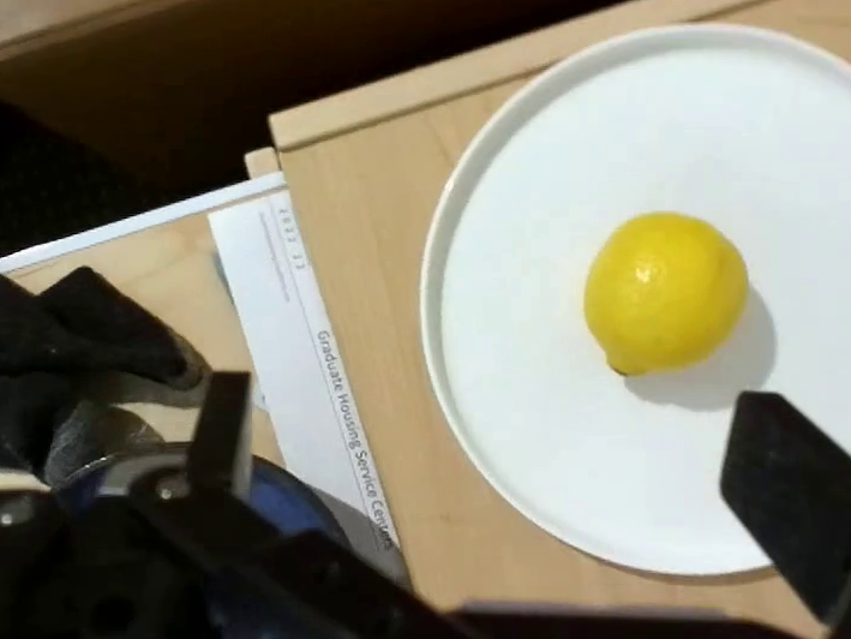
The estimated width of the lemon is 2.7in.
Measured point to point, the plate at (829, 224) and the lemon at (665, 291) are 4.7in apart.
